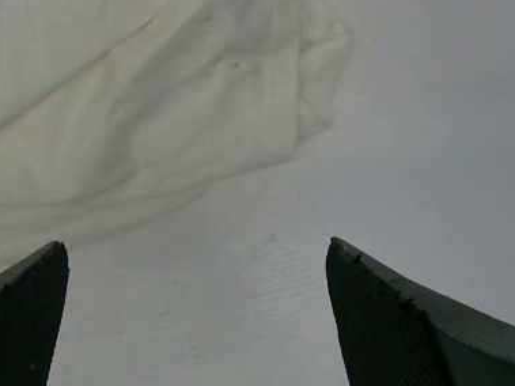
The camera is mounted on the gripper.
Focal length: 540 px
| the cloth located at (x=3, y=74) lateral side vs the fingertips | Left |
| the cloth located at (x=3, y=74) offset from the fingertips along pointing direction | 0.154 m |
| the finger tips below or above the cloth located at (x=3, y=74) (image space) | Below |
